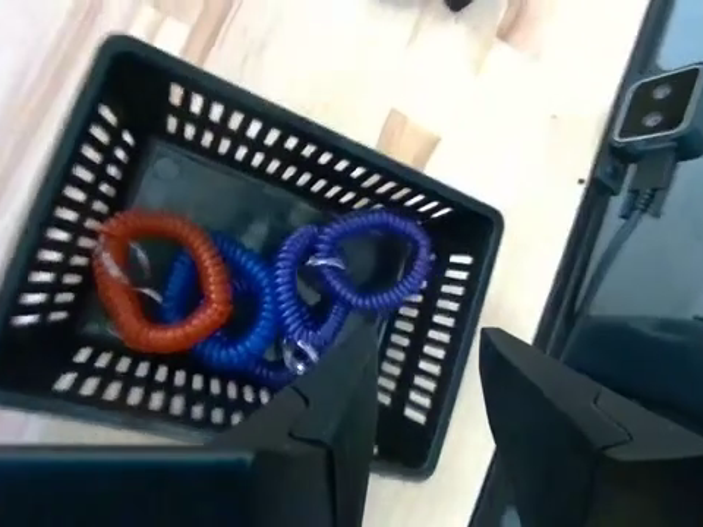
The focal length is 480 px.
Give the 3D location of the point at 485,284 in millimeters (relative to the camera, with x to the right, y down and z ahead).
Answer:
(56, 9, 194)

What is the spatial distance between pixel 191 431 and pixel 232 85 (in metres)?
0.11

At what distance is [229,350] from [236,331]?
0.01 meters

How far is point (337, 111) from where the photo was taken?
0.751 feet

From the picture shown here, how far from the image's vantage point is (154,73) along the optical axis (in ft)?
0.51

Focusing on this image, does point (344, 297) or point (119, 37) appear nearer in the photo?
point (119, 37)

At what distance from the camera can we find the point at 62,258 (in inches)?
6.35

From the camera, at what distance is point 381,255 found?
0.23 m

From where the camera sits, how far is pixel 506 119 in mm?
263

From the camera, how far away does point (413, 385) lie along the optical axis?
8.11 inches

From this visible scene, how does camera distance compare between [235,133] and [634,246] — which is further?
[634,246]

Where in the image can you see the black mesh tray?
[425, 233]

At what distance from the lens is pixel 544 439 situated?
0.229 feet

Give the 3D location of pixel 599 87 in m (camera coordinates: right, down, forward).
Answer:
(0.156, -0.111, 0.288)

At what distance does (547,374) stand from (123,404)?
0.14 meters

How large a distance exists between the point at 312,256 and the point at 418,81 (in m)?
0.11

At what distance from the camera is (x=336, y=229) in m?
0.21

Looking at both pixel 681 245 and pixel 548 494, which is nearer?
pixel 548 494
